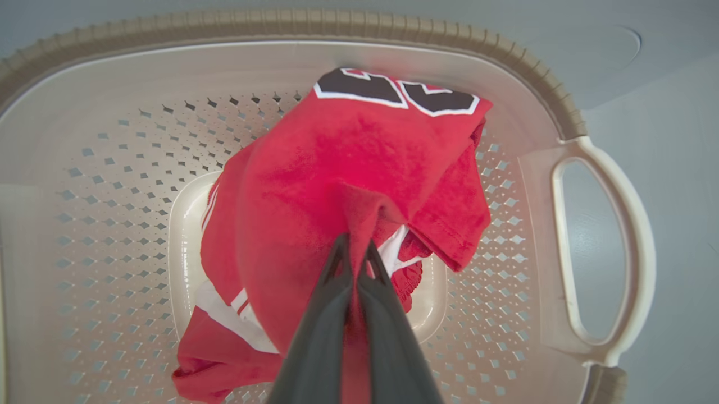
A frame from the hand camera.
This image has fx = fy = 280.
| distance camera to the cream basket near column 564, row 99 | 119 mm |
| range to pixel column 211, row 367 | 185 mm |
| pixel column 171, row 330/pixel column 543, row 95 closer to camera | pixel column 543, row 95 |
